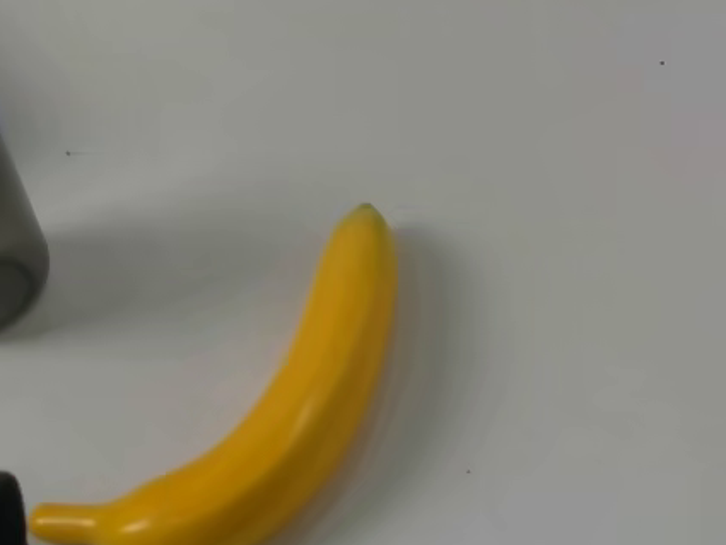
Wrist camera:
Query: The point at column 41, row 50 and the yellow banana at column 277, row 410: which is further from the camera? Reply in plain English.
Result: Comparing how far the point at column 41, row 50 and the yellow banana at column 277, row 410 are from the camera, the farther is the point at column 41, row 50.
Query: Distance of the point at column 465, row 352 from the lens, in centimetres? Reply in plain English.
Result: The point at column 465, row 352 appears at a camera distance of 44.5 cm.
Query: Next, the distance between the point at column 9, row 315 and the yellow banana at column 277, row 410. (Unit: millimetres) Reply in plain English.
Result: The point at column 9, row 315 and the yellow banana at column 277, row 410 are 146 mm apart.
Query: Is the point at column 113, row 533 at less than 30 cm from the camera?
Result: No.
